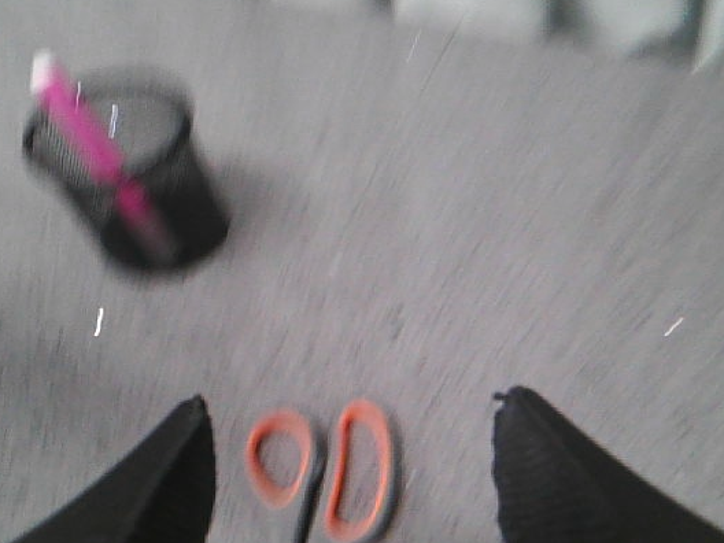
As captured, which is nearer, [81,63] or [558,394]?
[558,394]

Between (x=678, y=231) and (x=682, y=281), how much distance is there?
38mm

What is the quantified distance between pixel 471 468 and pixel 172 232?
0.674 feet

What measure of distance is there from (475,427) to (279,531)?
4.29 inches

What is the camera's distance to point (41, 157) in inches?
14.11

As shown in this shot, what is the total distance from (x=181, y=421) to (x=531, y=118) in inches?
16.69

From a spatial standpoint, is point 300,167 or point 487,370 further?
point 300,167

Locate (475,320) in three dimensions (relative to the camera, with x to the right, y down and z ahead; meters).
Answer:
(0.064, 0.027, 0.384)

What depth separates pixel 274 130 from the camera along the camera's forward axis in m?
0.49

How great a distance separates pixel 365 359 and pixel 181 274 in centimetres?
12.9

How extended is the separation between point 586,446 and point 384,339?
0.29m

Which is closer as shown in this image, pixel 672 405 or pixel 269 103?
pixel 672 405

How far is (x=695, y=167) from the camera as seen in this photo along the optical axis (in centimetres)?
44.0

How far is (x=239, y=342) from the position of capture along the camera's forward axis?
0.39 metres

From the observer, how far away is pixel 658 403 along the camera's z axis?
34.7 cm

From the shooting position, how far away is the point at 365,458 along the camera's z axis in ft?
1.12

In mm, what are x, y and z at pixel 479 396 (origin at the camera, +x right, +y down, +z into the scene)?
(61, 66, 356)

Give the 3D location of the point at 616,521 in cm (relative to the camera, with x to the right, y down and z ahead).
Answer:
(2.7, 2.7, 7.4)

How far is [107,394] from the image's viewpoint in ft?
1.21

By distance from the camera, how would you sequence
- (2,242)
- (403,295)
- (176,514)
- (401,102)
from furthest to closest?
(401,102) > (2,242) > (403,295) > (176,514)

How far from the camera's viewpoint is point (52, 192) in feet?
1.53

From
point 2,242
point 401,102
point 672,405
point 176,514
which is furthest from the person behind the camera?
point 401,102

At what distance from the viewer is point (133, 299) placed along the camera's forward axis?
0.41m
